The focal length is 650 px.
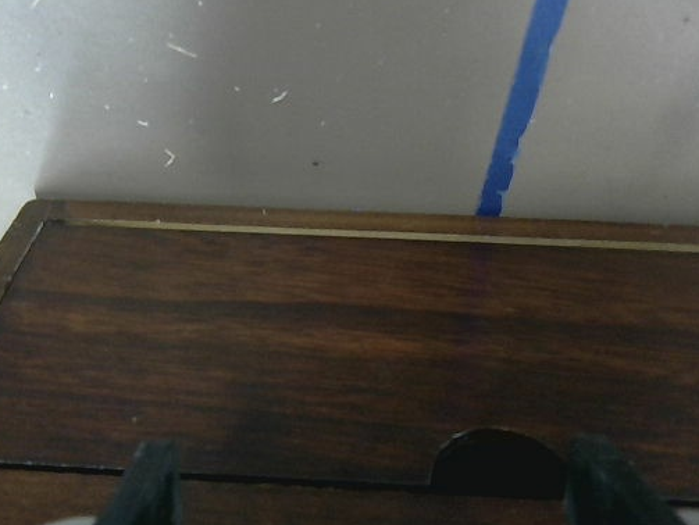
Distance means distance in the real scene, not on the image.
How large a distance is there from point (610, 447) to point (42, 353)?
0.166 meters

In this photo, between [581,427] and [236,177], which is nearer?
[581,427]

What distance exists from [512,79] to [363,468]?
13.5 centimetres

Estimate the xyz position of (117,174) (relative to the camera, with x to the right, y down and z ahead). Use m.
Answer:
(-0.091, -0.034, 0.252)

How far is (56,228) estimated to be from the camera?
246 millimetres

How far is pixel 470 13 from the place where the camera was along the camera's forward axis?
206 mm

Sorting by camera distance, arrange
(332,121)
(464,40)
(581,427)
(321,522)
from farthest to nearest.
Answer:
(332,121) > (464,40) > (581,427) > (321,522)

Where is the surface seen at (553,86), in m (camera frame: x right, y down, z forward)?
(0.068, -0.059, 0.222)

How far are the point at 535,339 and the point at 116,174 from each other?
16.8 cm

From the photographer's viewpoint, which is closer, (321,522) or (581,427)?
(321,522)

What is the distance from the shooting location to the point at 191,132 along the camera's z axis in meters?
0.238

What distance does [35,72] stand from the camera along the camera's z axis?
22.3 centimetres

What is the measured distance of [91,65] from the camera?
0.725 feet

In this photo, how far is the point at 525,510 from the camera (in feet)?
0.556

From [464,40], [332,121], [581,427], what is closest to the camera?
[581,427]

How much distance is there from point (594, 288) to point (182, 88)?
16.2 centimetres

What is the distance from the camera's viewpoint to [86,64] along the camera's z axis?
221mm

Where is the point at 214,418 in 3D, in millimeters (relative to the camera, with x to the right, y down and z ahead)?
(-40, 46, 188)

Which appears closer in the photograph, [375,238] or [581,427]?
[581,427]

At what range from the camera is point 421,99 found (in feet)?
0.744

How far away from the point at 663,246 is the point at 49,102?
0.234 m

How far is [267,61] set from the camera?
219 millimetres

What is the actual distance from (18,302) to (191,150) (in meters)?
0.081
